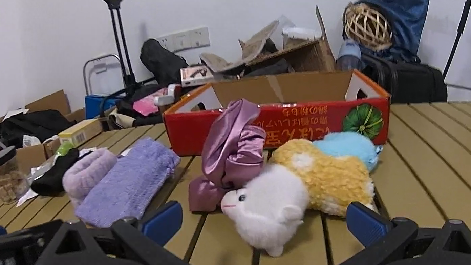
Edge to edge, how wide is the crumpled purple satin cloth? Answer: ~5.4 cm
Need the crumpled purple satin cloth's length. Answer: ~11.3 cm
How much distance separates the camera from the crumpled purple satin cloth? Answer: ~20.3 cm
Which of the white-headed plush toy and the open red cardboard box is at the front, depth-wise? Answer: the white-headed plush toy
